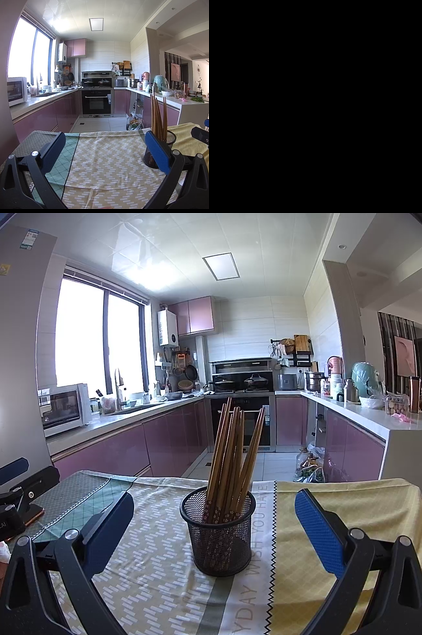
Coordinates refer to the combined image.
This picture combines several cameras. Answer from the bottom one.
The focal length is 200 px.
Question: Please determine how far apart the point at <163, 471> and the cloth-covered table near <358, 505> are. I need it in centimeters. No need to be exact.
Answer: 146 centimeters

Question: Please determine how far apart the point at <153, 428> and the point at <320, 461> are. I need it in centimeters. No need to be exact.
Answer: 133 centimeters

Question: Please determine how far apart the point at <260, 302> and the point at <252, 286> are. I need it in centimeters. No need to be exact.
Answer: 42 centimeters

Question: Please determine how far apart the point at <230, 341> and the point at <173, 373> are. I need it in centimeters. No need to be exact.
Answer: 98 centimeters

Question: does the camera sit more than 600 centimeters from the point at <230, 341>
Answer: no

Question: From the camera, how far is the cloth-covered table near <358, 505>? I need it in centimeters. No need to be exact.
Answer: 28 centimeters

